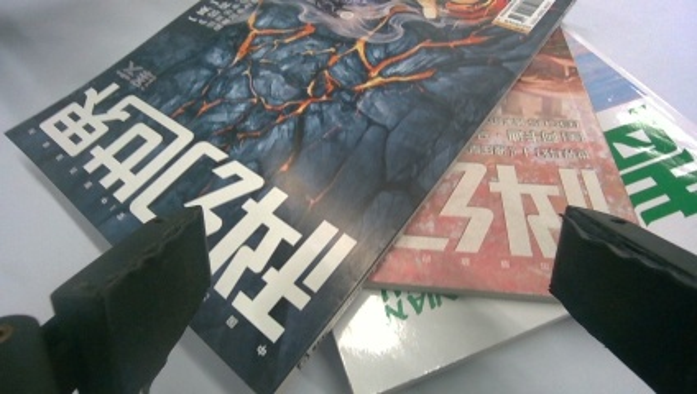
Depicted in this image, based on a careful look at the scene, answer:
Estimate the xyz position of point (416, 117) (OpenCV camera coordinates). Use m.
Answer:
(0.029, -0.033, 0.150)

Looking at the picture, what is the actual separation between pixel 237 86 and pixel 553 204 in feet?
0.47

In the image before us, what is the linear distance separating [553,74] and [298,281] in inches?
6.23

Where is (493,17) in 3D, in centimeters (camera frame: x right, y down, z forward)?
(7.8, -9.6, 18.9)

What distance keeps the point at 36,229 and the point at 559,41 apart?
27.5cm

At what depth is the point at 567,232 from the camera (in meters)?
0.08

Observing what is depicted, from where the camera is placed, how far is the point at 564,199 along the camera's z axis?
135mm

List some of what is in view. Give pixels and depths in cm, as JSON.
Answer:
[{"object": "green-and-white magazine", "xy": [650, 164], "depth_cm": 15.0}, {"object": "red-covered magazine", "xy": [528, 197], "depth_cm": 13.6}]

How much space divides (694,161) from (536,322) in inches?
4.19

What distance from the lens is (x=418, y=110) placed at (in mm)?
152

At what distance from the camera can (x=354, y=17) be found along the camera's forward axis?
0.19 m

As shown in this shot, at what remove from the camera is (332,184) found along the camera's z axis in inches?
5.25

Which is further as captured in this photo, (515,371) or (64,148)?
(64,148)

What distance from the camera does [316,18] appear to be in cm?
19.4

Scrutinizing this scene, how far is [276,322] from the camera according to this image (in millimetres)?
108

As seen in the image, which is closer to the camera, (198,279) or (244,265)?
(198,279)

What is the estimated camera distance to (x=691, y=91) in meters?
0.20

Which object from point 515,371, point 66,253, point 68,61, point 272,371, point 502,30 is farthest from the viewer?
point 68,61
